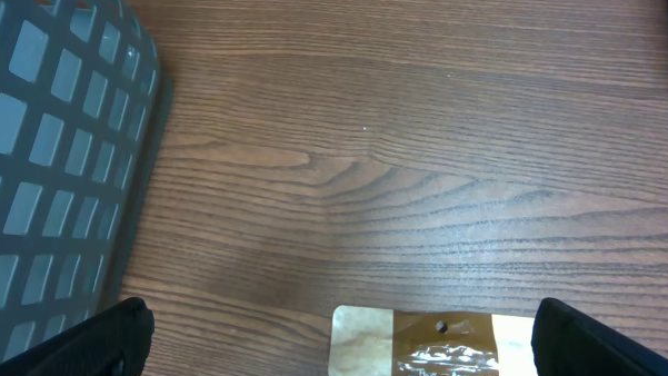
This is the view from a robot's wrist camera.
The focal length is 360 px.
[INFO] viewer distance to the spot at pixel [564, 257]: 25.7 cm
[INFO] camera depth of the spot at pixel [392, 355]: 24.2 cm
[INFO] larger camera distance the spot at pixel [213, 100] or the spot at pixel [20, 306]: the spot at pixel [213, 100]
[INFO] depth at the spot at pixel [371, 47]: 30.6 cm
[INFO] the spot at pixel [511, 195] vs the spot at pixel [147, 330] farther: the spot at pixel [511, 195]
[INFO] Euclidean the spot at pixel [564, 257]–the spot at pixel [511, 195]: 5.6 cm
[INFO] d(the spot at pixel [147, 330], the spot at pixel [213, 100]): 25.3 cm
